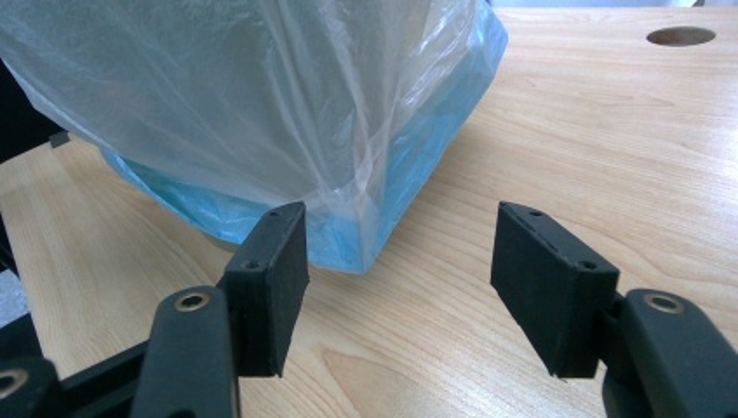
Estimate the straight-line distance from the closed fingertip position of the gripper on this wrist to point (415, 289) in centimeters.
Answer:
8.7

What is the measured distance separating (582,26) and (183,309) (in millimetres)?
485

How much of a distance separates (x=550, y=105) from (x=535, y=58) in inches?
3.89

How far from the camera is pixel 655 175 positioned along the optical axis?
0.713 ft

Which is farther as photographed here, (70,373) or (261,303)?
(70,373)

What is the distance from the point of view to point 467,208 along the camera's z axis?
0.229 m

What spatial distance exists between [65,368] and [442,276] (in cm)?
20.4

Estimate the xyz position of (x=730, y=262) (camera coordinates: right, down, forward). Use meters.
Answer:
(0.161, 0.024, 0.167)

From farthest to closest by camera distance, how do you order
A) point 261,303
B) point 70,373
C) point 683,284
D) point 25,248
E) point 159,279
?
point 25,248
point 159,279
point 70,373
point 683,284
point 261,303

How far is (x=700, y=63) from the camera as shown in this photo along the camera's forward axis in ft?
0.983

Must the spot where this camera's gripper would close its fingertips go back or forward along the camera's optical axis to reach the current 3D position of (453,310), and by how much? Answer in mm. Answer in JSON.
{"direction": "forward", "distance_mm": 65}

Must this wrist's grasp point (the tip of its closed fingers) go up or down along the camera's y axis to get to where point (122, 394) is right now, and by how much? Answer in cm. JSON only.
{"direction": "down", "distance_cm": 2.4}

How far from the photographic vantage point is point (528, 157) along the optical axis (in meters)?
0.254

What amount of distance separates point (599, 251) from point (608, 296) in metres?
0.137

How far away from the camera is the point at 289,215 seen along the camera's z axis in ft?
0.314

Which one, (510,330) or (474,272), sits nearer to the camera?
(510,330)

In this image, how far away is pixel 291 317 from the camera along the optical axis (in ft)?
0.284

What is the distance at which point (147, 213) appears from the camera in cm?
30.0

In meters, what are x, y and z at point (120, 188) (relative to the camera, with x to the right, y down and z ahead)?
(-0.224, -0.018, 0.341)

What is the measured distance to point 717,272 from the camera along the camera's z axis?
0.541 ft

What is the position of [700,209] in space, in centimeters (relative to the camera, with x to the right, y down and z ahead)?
(17.0, 0.1, 19.2)

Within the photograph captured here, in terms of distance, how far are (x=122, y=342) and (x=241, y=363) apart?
0.571 ft

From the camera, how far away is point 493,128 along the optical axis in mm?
290

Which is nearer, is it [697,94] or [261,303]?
[261,303]

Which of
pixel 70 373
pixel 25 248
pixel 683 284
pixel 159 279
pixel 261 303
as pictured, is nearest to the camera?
pixel 261 303

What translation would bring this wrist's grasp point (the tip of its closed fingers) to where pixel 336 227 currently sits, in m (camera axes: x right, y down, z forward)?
(-0.023, 0.002, 0.061)

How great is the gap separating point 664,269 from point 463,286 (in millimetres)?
90
